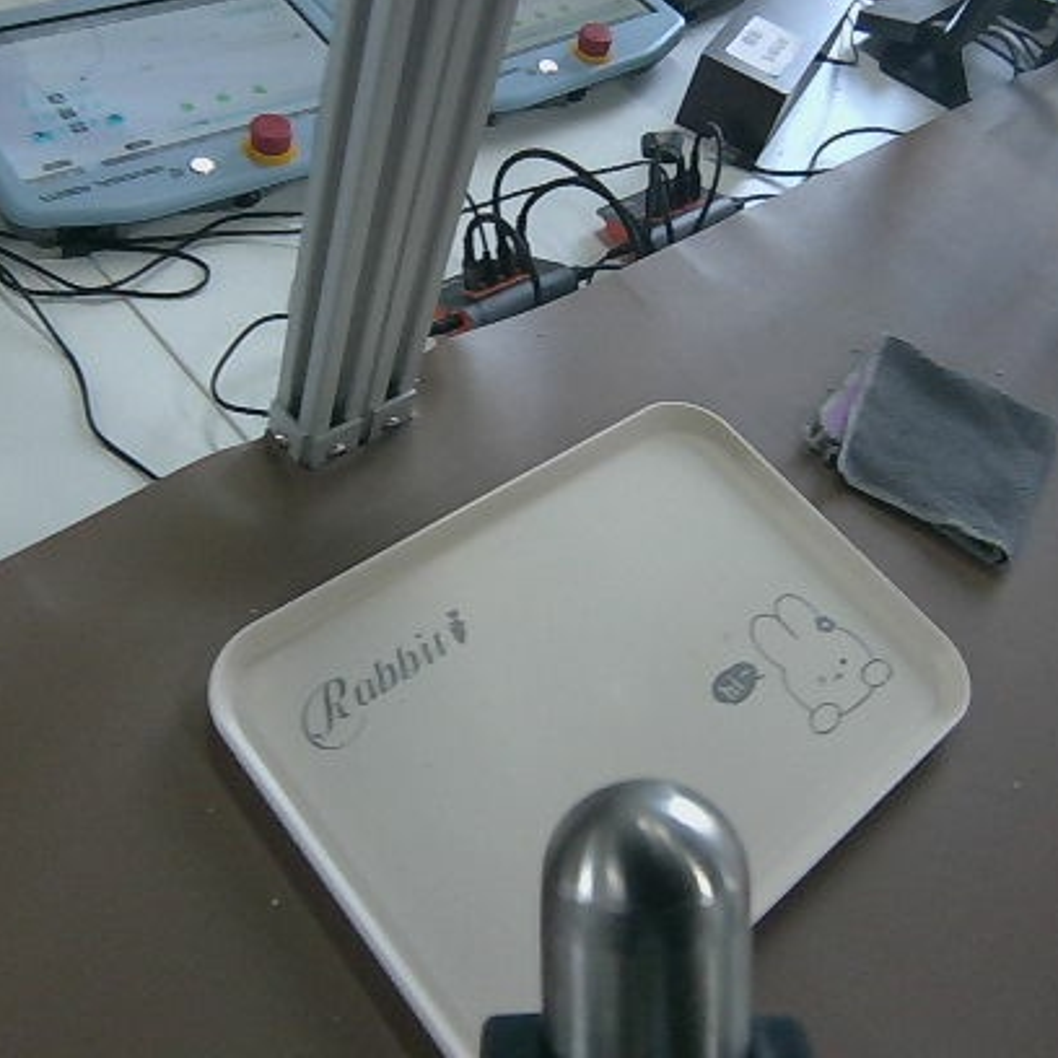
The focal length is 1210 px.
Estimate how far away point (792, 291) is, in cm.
75.5
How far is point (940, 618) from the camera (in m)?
0.613
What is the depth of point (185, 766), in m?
0.467
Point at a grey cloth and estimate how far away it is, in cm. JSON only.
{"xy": [924, 436], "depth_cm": 68.6}
